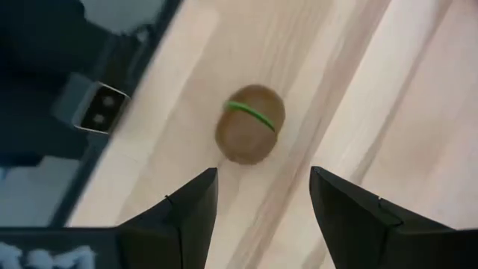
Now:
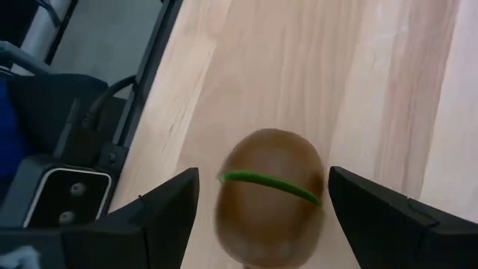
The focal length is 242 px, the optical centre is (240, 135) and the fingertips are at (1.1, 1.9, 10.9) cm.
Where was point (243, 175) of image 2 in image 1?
[241, 107]
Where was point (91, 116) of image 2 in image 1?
[121, 51]
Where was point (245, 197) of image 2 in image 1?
[239, 120]
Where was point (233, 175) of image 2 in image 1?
[235, 105]
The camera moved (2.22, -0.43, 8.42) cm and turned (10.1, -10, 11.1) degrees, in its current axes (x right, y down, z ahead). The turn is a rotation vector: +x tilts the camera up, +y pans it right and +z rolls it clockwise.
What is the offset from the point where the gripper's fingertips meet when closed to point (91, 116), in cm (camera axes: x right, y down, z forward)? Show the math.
Match in image 1: (121, 51)
Lens distortion: small
With the camera's turn undone = (121, 51) rotated by (-10.1, 10, -11.1) degrees = (164, 118)
Shift in x = 164 - 91 = 73 px
Pixels from centre = 164 - 240 = -76 px
Depth = (focal length * move right - pixels from centre * move ahead) / shift = (242 * 2.22 - (-76) * 8.42) / 73 = (537.24 - (-639.92)) / 73 = 1177.16 / 73 = 16.1 cm
Right of the camera = (x - centre x) * depth / focal length = (91 - 240) * 16.1 / 242 = -9.9 cm
Down from the camera = (y - centre y) * depth / focal length = (116 - 135) * 16.1 / 242 = -1.3 cm
Offset = (right, down, depth) - fingertips = (-9.9, -1.3, 16.1) - (1.1, 1.9, 10.9) = (-11.0, -3.2, 5.2) cm
Between the fingers? no
